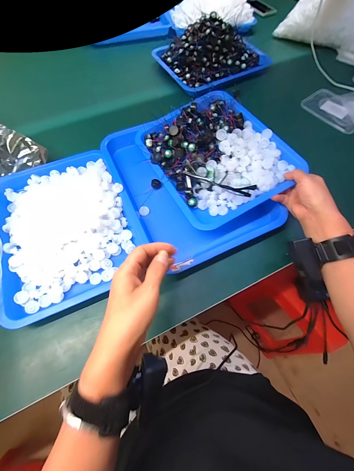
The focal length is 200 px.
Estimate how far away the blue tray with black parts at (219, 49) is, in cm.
61.9
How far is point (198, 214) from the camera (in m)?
0.407
